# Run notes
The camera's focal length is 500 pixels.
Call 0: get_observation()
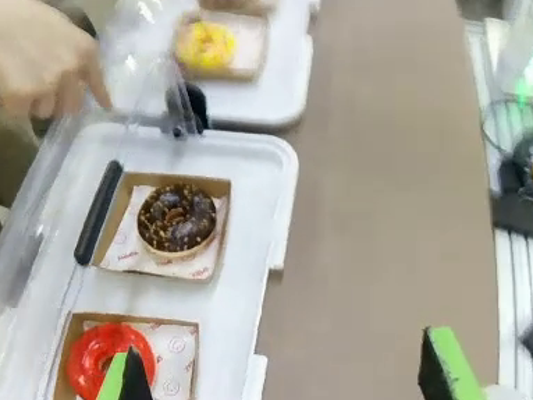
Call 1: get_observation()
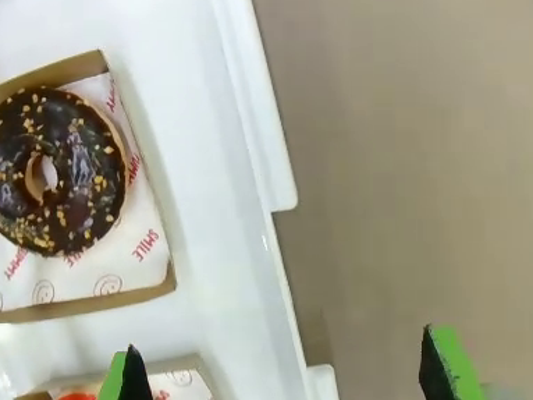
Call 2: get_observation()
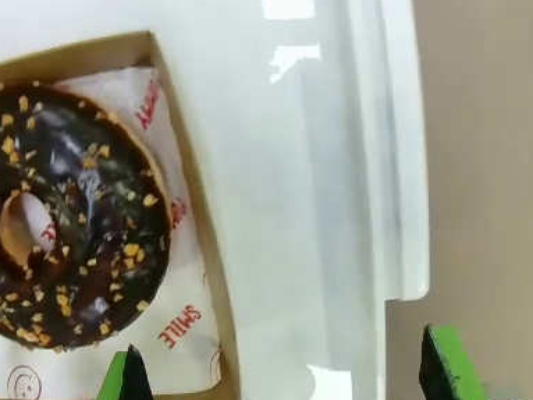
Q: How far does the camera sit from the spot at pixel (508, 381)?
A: About 0.217 m.
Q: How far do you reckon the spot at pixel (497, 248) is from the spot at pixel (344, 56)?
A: My estimate is 0.103 m.
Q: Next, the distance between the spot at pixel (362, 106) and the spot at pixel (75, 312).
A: Just about 0.111 m.
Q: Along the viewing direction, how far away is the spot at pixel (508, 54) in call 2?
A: About 0.170 m from the camera.
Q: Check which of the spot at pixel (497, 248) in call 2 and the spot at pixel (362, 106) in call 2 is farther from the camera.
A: The spot at pixel (497, 248) in call 2 is the farther one.
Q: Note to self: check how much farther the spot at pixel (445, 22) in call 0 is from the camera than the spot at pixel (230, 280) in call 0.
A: The spot at pixel (445, 22) in call 0 is 0.257 m farther back.
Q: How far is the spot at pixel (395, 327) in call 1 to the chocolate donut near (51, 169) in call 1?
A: Best guess: 0.222 m.
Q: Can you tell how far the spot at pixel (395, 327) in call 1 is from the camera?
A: 0.299 m.
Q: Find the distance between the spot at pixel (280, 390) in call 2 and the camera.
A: Approximately 0.204 m.
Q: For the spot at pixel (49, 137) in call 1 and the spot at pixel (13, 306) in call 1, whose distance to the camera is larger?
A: That would be the spot at pixel (13, 306) in call 1.
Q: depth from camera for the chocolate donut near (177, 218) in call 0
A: Roughly 0.572 m.
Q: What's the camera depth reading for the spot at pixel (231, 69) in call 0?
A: It's roughly 0.724 m from the lens.
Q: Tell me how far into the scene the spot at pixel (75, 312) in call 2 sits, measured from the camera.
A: The camera is 0.149 m from the spot at pixel (75, 312) in call 2.
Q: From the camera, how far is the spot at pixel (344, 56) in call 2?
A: It's roughly 0.158 m from the lens.
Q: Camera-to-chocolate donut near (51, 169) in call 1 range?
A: Looks like 0.256 m.
